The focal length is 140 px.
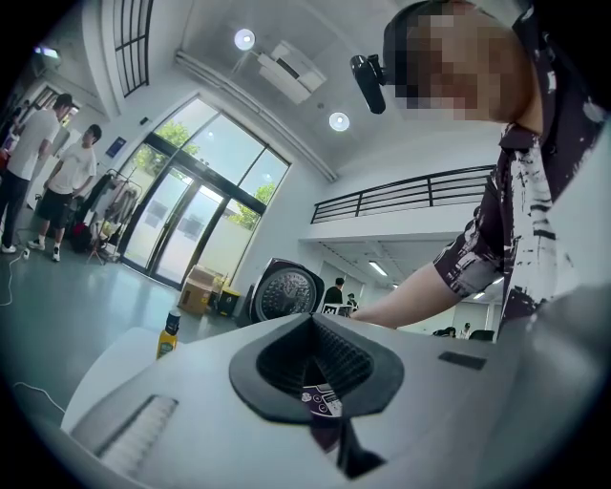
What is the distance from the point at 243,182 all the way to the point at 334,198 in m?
2.465

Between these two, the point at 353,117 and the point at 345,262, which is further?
the point at 345,262

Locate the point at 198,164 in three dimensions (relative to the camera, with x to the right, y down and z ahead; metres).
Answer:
(-2.480, -1.776, 2.601)

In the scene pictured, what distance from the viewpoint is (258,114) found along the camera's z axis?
9.946 ft

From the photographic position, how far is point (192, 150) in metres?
2.533

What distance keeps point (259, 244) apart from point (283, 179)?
200.2cm

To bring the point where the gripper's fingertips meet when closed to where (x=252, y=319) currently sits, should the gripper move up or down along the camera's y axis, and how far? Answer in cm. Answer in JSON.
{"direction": "down", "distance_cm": 19.5}

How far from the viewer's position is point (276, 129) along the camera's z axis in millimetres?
3357

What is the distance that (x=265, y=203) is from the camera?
3758mm

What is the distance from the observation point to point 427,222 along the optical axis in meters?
1.797

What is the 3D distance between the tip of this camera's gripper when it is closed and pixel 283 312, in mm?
435

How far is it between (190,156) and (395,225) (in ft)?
14.665

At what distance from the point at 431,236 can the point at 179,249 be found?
15.180 ft

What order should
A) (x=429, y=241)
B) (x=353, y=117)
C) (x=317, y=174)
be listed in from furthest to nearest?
(x=317, y=174), (x=353, y=117), (x=429, y=241)

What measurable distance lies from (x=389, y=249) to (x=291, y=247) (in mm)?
2520

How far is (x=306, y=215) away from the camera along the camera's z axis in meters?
4.289

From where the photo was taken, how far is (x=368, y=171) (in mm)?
3578

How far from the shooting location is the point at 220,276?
298.8cm

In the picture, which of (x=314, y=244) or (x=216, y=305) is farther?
(x=314, y=244)

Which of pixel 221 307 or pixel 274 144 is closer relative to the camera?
pixel 221 307

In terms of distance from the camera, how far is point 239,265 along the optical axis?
323.5cm

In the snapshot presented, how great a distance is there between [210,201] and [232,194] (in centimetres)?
54.9

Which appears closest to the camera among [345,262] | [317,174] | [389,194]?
[389,194]

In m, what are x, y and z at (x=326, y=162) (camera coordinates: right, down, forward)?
(0.681, -2.702, 4.508)

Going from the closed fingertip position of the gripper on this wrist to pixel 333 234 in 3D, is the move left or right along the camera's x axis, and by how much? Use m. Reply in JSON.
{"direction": "right", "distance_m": 0.585}

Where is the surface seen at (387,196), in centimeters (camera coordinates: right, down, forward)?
(171.6, -99.0, 278.3)

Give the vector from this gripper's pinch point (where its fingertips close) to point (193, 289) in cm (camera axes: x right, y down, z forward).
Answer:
(-191.3, 74.5, 188.6)
